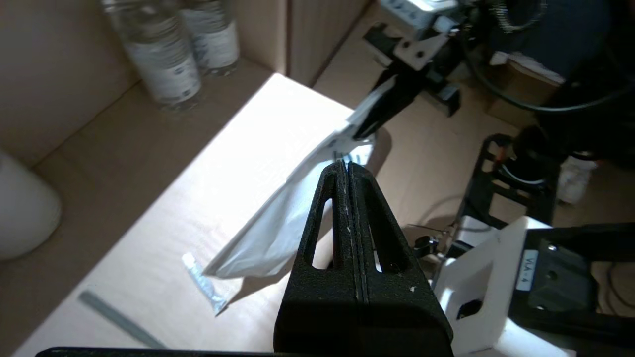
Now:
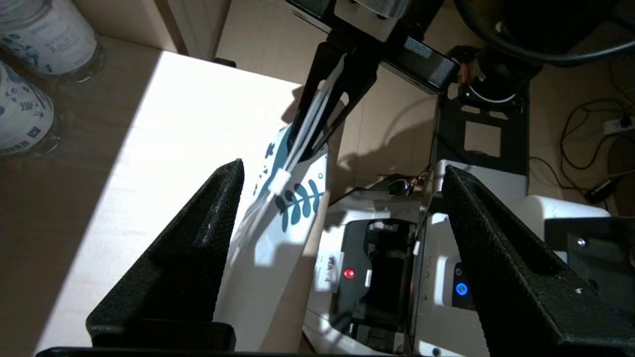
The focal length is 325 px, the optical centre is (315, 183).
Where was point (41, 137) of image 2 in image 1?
[187, 98]
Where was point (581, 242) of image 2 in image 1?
[553, 248]
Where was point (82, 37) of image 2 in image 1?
[232, 50]
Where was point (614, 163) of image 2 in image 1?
out of view
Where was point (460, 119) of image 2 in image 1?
[489, 189]
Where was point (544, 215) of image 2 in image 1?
[527, 226]
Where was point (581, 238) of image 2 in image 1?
[553, 245]
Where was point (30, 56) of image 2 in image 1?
[201, 51]
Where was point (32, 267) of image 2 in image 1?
[148, 176]
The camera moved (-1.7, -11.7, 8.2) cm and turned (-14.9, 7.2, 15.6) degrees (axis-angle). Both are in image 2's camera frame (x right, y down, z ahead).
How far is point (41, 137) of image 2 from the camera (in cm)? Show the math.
Same point in image 1: (187, 98)
Lens distortion: small
Without the rotation = (187, 98) rotated by (14.9, -7.2, -15.6) degrees = (87, 43)
Parallax in y = 43 - 137 = -94 px
Pixels from centre = 43 - 183 = -140 px
Depth = (focal length * move down - pixels from centre * move ahead) / parallax = (325 * (-11.7) - (-140) * 8.2) / (-94) = (-3802.5 - (-1148)) / (-94) = -2654.5 / (-94) = 28.2 cm
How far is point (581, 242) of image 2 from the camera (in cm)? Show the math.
Same point in image 1: (553, 248)
Lens distortion: small
Without the rotation = (553, 248) rotated by (14.9, -7.2, -15.6) degrees = (494, 106)
Parallax in y = 106 - 242 = -136 px
Pixels from centre = 106 - 183 = -77 px
Depth = (focal length * move down - pixels from centre * move ahead) / parallax = (325 * (-11.7) - (-77) * 8.2) / (-136) = (-3802.5 - (-631.4)) / (-136) = -3171.1 / (-136) = 23.3 cm
